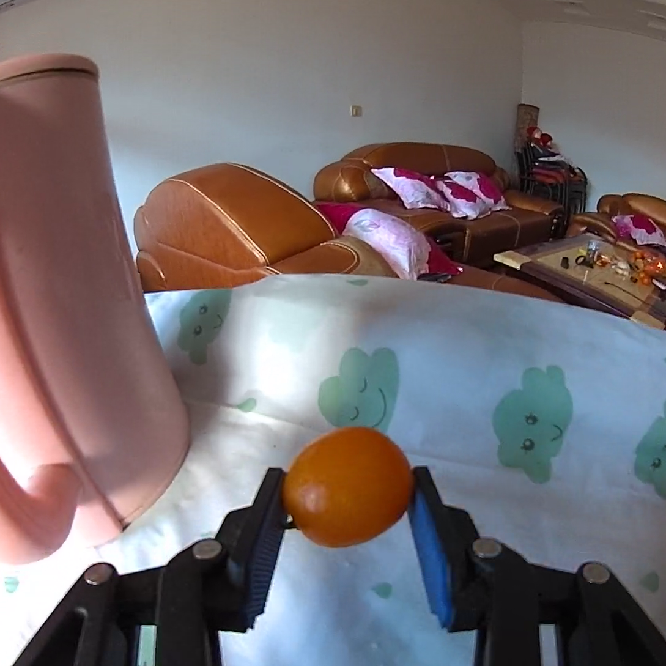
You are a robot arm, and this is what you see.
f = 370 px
Teleop here, how wide is the orange at <349, 483> so I can set the jaws? Approximately 3.7 centimetres.
Distance from camera: which is greater, the orange at <349, 483> or the cloth at <488, 386>? The cloth.
